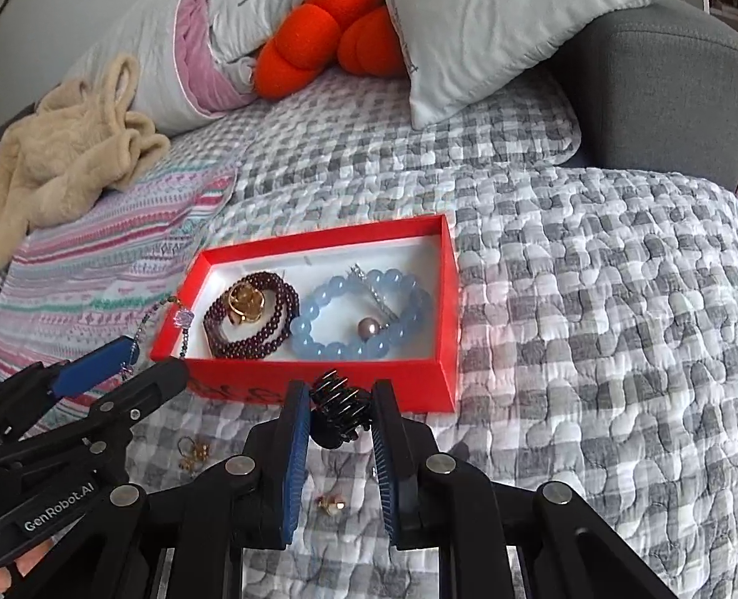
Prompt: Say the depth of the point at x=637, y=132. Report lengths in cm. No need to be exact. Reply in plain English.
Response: Measured from the camera, the point at x=637, y=132 is 27 centimeters away.

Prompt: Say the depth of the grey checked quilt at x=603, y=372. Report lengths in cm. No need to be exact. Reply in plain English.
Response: Measured from the camera, the grey checked quilt at x=603, y=372 is 18 centimeters away.

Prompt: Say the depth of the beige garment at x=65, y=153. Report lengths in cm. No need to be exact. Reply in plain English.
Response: Measured from the camera, the beige garment at x=65, y=153 is 77 centimeters away.

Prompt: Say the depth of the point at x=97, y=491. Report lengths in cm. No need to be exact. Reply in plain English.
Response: Measured from the camera, the point at x=97, y=491 is 11 centimeters away.

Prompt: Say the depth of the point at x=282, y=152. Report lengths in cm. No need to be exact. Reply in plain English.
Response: Measured from the camera, the point at x=282, y=152 is 50 centimeters away.

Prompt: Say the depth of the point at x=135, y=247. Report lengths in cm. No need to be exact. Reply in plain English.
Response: Measured from the camera, the point at x=135, y=247 is 57 centimeters away.

